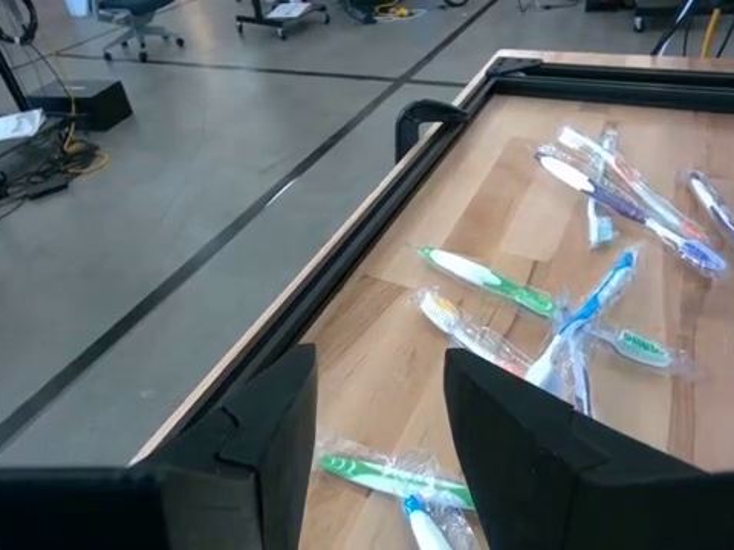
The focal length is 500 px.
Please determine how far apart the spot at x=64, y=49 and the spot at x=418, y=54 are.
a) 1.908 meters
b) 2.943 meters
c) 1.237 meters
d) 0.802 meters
b
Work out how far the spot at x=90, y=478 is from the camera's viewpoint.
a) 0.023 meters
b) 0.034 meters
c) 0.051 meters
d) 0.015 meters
b
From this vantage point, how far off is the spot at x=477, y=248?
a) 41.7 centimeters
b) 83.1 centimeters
a
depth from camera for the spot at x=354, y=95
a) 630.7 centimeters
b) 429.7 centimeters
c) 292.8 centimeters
c
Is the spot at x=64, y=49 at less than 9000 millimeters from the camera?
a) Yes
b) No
a
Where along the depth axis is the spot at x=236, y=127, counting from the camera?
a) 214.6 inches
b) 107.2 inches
b
